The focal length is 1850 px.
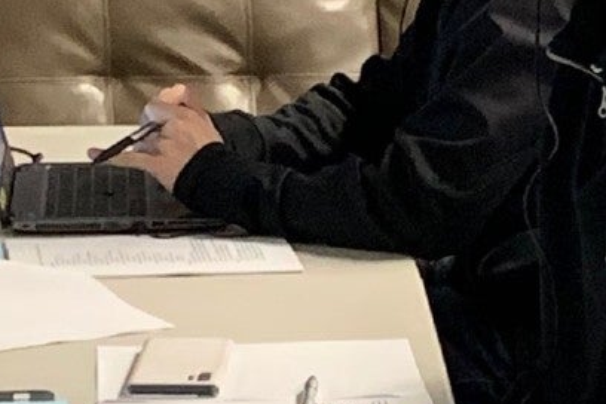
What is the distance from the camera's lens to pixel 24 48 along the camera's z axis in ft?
10.2

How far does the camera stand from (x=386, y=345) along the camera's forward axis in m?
1.73

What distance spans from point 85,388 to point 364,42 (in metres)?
1.63

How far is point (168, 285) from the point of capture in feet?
6.22

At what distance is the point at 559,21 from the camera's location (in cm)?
196

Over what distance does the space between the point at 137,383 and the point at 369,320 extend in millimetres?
283

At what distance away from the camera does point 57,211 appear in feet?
6.85

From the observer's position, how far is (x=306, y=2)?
10.4 feet

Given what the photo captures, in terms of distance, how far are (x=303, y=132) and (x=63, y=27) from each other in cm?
85

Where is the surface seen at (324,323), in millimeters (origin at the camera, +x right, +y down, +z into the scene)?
(21, 117, 1794)

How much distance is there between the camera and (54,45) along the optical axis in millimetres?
3117

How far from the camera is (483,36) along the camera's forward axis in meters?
1.96

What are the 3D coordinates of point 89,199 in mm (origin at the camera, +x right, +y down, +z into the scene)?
(-245, -3, 2136)

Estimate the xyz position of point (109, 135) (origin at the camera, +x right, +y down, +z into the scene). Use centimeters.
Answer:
(-26, -9, 246)

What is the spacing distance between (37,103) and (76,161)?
2.65 ft

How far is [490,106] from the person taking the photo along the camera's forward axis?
1.93 metres

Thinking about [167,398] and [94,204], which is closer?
[167,398]

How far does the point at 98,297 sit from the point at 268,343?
20 centimetres

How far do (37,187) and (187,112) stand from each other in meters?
0.20
